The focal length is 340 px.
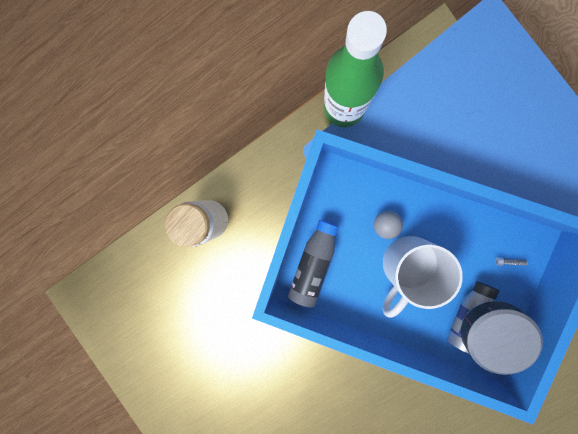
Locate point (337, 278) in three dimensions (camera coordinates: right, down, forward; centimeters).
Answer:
(7.2, 9.2, 50.9)

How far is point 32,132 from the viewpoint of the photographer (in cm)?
130.7

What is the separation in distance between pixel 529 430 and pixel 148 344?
0.595 metres

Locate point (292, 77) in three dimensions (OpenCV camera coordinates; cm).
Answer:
(1.4, -49.4, 120.5)

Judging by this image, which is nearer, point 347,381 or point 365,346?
point 365,346

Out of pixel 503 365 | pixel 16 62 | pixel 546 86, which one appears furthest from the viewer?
pixel 16 62

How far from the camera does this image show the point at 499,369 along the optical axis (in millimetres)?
419

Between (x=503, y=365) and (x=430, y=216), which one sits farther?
(x=430, y=216)

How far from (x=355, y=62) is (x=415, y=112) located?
0.230 metres

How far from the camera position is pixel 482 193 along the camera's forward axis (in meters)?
0.413

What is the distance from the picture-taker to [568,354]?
1.610 feet

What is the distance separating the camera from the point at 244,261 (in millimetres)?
524

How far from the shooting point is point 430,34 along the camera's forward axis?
18.76 inches

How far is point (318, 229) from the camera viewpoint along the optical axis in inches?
18.73

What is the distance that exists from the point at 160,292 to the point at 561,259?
1.910 ft

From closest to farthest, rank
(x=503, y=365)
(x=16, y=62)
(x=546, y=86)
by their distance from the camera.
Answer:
(x=503, y=365)
(x=546, y=86)
(x=16, y=62)

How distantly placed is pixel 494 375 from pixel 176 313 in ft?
1.603

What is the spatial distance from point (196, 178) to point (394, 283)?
38.65 inches

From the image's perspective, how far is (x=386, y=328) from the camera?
19.98 inches

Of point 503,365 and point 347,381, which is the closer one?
point 503,365

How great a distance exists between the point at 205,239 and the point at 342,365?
286 mm

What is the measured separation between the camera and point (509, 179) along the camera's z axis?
48.0 centimetres

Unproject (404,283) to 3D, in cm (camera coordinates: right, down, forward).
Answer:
(17.0, 9.7, 49.6)
